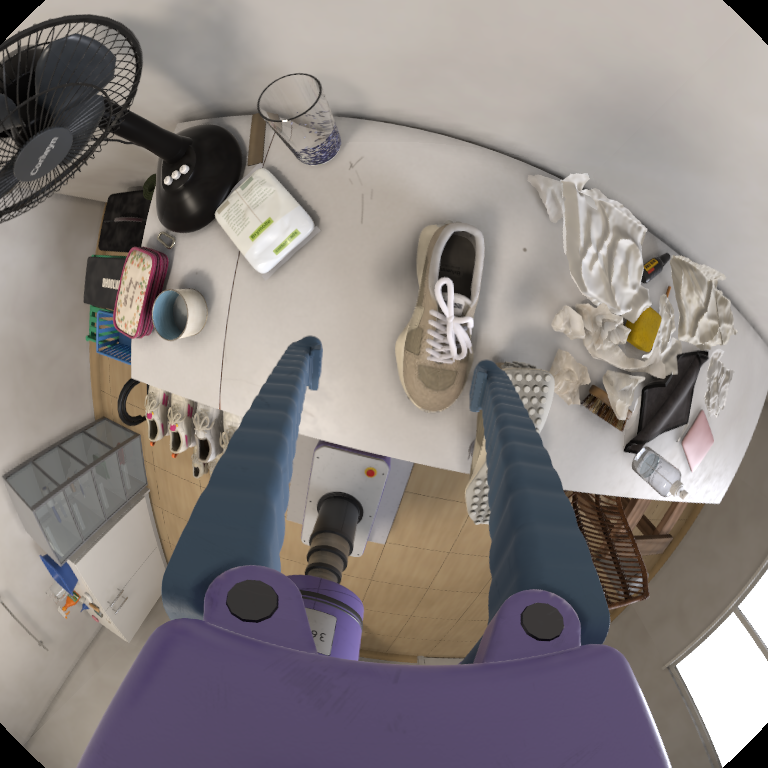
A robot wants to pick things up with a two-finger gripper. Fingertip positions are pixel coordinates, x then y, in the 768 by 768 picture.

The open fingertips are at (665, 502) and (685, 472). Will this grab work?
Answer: Yes

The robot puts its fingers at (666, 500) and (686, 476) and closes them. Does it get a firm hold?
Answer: Yes

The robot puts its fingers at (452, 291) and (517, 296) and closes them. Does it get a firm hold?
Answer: No

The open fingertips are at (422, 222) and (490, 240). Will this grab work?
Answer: No

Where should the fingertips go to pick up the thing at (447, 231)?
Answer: [[412, 313], [482, 312]]

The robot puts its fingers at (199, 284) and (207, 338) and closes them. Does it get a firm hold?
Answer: No

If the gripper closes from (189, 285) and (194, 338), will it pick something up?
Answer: Yes

